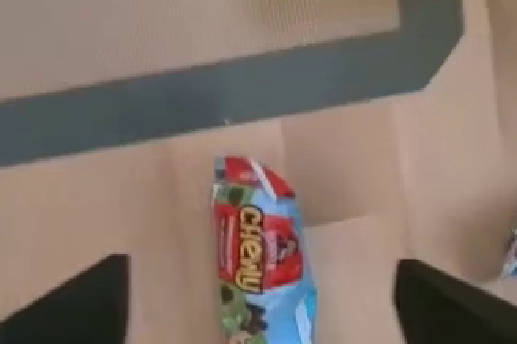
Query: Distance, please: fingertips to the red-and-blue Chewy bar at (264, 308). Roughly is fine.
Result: Approximately 11 cm
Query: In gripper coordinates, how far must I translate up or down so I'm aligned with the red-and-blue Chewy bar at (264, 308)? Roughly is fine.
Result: Down 7 cm
